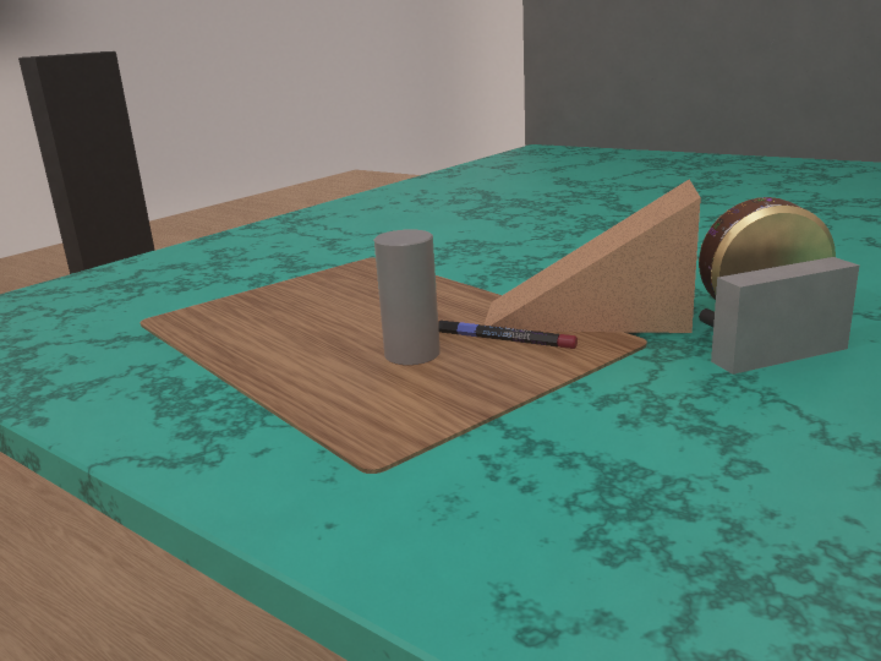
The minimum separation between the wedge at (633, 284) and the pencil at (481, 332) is 0.3 inches.
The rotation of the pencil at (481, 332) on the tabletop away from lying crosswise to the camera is 26°.
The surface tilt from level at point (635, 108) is 90°.
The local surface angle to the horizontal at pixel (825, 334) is 90°.
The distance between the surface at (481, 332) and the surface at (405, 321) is 2.7 inches.
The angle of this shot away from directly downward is 69°.
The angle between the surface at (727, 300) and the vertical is 0°.
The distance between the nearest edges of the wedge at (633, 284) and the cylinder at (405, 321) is 1.7 inches.
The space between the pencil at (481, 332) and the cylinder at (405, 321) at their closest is 0.8 inches.
